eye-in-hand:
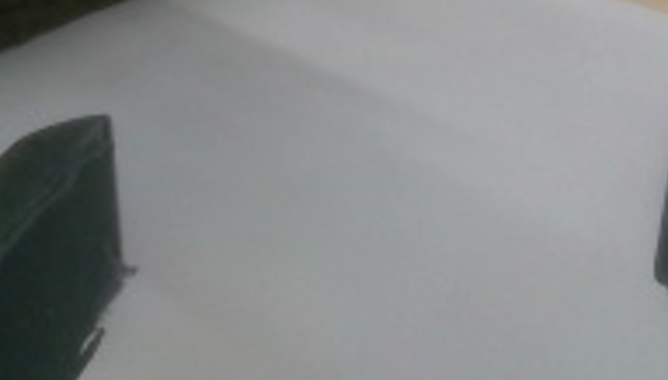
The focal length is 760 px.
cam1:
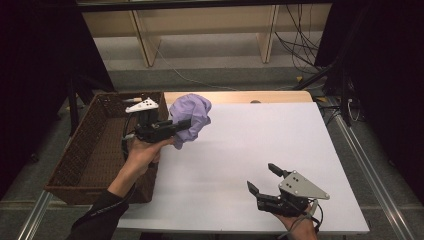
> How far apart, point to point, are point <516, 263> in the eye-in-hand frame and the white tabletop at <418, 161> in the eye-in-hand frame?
0.068 m.
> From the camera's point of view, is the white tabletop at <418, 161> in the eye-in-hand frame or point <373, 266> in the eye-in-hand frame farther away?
The white tabletop at <418, 161> in the eye-in-hand frame.
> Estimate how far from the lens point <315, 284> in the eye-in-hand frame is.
0.286 m.
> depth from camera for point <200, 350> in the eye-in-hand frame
0.261 m.
